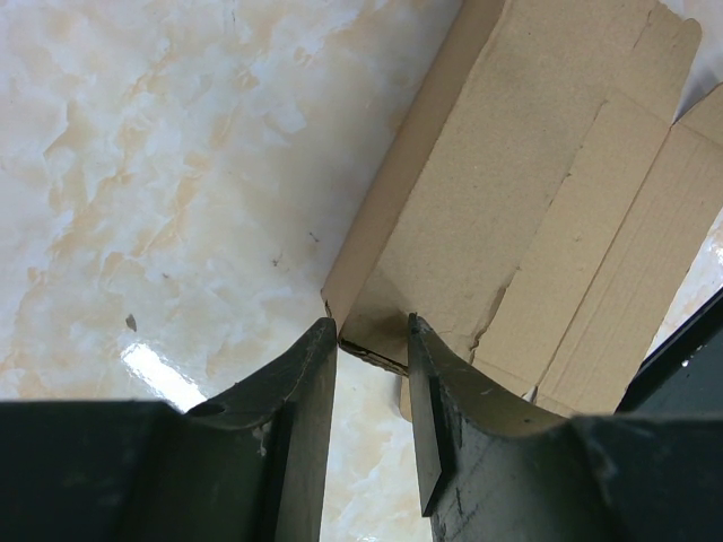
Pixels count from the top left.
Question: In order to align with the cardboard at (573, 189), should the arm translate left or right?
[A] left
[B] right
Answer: B

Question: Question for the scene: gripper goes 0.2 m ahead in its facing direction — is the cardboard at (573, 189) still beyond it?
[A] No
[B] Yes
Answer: A

